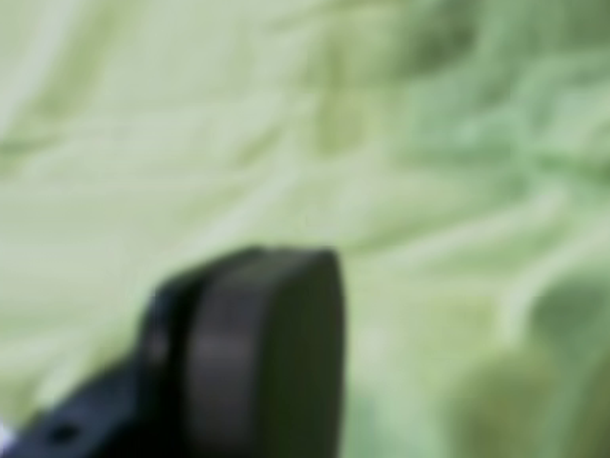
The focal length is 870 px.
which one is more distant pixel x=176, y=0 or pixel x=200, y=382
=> Pixel x=176, y=0.
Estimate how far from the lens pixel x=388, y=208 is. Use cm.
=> 16.5 centimeters.
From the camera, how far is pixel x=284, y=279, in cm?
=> 9.4 centimeters.
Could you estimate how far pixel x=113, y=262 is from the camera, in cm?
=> 20.3 centimeters.
